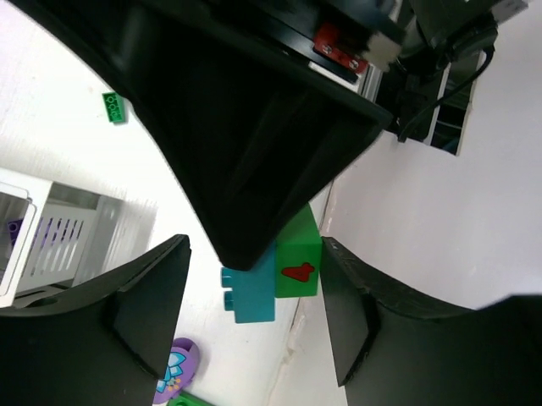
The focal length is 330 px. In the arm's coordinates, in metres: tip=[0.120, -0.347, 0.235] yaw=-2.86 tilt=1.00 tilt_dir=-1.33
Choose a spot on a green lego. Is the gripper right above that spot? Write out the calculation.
Green lego: at (298, 240)
Going straight down, the gripper lands at: (252, 243)
Error right in the picture ~ 0.019 m
Error up in the picture ~ 0.001 m
Picture right, in the arm's axes = (cos(yaw), sin(yaw)) = (cos(-2.86), sin(-2.86)) = (-0.961, -0.278)
Picture up, in the arm's axes = (-sin(yaw), cos(yaw)) = (0.278, -0.961)
Move = error right * picture right + error up * picture up = 0.019 * (-0.961, -0.278) + 0.001 * (0.278, -0.961) = (-0.018, -0.006) m
Target = tip + move = (0.120, -0.347) + (-0.018, -0.006) = (0.102, -0.353) m
Distance to move = sqrt((-0.018)**2 + (-0.006)**2) = 0.019 m
Lined up (within 0.02 m)? 0.019 < 0.02, so yes
